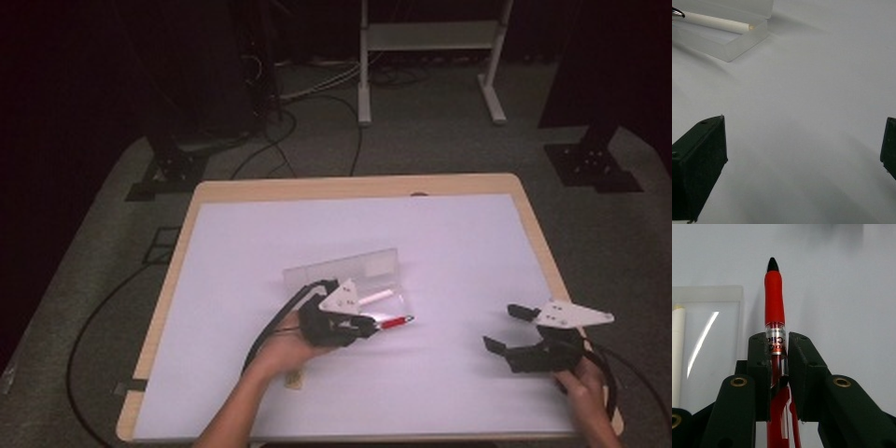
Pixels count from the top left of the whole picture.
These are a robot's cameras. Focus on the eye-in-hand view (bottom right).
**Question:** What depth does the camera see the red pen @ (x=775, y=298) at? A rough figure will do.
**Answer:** 11 cm.

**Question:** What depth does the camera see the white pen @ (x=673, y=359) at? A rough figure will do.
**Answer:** 15 cm.

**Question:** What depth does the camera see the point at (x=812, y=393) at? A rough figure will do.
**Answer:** 7 cm.

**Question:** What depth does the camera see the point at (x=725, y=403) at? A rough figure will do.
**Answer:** 6 cm.

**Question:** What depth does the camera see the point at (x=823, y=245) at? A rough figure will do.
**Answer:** 24 cm.

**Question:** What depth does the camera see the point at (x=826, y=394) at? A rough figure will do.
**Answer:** 7 cm.

